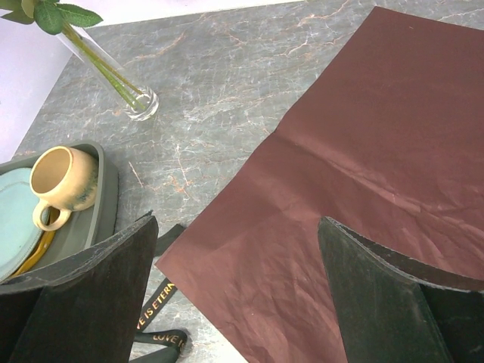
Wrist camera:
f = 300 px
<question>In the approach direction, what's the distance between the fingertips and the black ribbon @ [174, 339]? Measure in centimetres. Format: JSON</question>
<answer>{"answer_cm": 0.5}</answer>
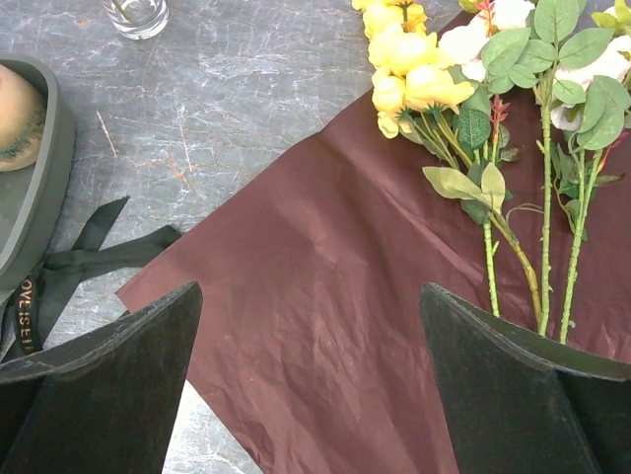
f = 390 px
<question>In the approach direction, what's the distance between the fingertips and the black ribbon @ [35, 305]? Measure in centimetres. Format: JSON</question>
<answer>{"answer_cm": 11.0}</answer>
